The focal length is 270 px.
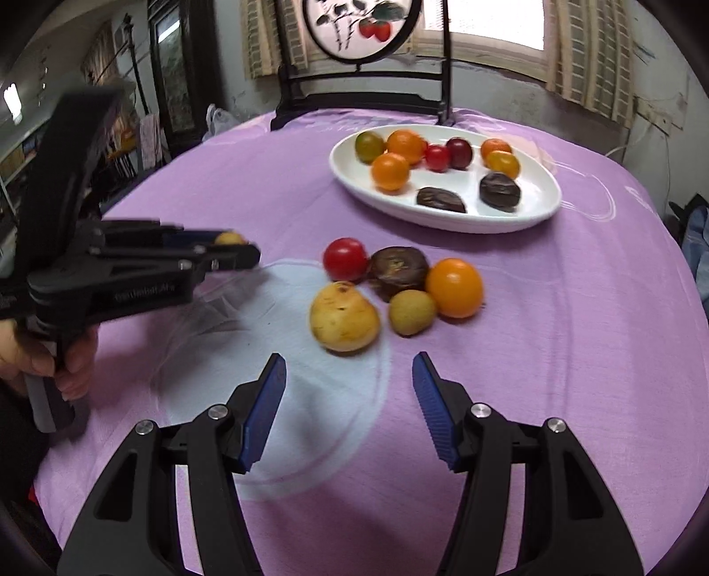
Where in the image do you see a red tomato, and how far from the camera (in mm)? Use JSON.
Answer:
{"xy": [344, 257], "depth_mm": 175}

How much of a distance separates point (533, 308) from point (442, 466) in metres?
0.122

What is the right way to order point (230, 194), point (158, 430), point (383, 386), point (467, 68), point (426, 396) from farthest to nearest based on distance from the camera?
point (467, 68), point (230, 194), point (383, 386), point (426, 396), point (158, 430)

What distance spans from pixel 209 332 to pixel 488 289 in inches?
7.78

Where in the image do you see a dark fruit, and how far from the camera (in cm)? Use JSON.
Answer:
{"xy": [399, 270], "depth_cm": 16.9}

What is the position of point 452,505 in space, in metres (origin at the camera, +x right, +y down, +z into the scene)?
(0.047, 0.101, 0.092)

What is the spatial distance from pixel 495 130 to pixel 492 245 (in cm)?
33.8

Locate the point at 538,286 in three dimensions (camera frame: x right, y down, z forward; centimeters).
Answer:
(14.1, -0.2, 17.0)

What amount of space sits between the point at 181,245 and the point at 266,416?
134mm

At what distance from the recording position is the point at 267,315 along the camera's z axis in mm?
177

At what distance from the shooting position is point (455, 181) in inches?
10.55

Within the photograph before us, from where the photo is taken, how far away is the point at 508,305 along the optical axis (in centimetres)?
16.4

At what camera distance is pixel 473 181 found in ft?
0.875

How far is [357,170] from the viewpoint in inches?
11.24

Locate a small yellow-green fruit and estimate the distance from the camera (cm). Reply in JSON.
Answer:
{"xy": [412, 313], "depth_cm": 14.6}

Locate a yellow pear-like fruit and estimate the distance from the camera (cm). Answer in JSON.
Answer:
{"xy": [344, 318], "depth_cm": 13.7}

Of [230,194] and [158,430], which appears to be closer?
[158,430]

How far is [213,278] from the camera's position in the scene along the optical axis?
0.673 feet

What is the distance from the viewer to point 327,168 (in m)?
0.309

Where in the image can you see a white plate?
(532, 208)

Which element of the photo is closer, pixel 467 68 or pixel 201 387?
pixel 201 387

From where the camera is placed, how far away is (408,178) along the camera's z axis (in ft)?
0.776
